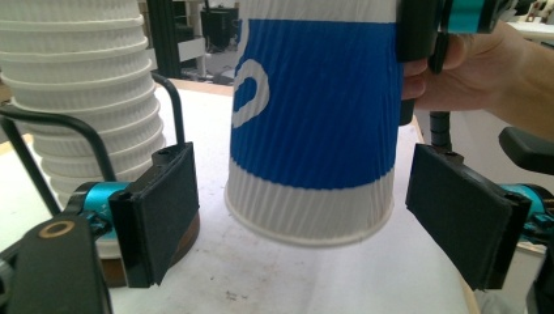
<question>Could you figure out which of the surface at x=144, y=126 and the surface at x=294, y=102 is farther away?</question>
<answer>The surface at x=144, y=126.</answer>
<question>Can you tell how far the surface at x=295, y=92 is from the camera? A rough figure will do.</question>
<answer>7cm.</answer>
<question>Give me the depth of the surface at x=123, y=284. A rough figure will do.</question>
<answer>20cm.</answer>
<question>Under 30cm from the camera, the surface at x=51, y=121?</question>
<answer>Yes.</answer>
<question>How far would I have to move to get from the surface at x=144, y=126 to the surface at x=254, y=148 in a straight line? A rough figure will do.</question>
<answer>13cm.</answer>
